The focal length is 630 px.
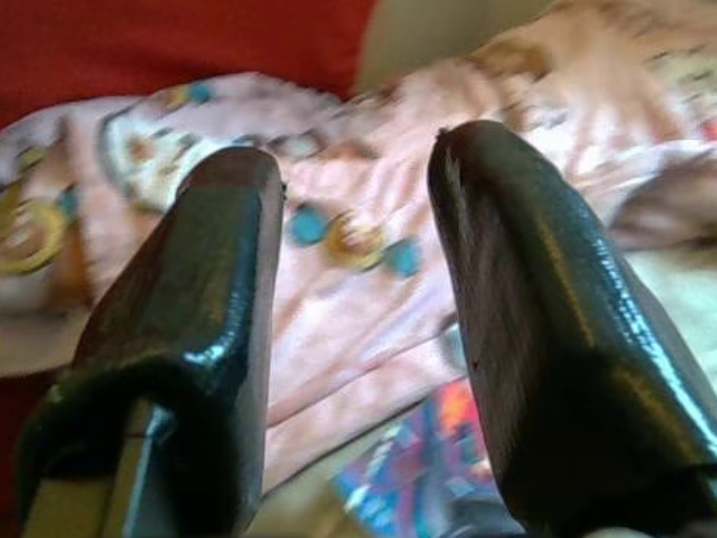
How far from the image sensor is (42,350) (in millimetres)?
573

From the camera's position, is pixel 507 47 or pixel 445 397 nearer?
pixel 445 397

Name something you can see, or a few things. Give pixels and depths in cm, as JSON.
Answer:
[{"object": "booklet", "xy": [422, 467], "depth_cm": 45.3}]

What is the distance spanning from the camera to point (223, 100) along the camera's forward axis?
81.0 centimetres

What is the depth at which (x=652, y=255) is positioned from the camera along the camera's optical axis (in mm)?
671

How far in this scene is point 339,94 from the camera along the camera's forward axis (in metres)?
1.003

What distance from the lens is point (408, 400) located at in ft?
1.628

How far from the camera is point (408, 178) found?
27.15 inches

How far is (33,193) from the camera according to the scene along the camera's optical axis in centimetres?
56.2

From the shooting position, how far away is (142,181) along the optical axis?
22.58 inches

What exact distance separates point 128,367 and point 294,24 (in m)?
0.842

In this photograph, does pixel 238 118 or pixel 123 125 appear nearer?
pixel 123 125

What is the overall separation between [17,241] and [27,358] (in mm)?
114

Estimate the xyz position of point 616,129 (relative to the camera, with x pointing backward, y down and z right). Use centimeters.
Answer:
(-84.0, -18.9, 34.9)

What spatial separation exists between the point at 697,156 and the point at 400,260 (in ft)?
1.137

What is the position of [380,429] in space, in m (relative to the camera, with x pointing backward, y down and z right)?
(-0.483, 0.124, 0.016)

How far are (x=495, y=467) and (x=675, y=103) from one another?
953 mm

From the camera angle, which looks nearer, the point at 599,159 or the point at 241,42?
the point at 599,159
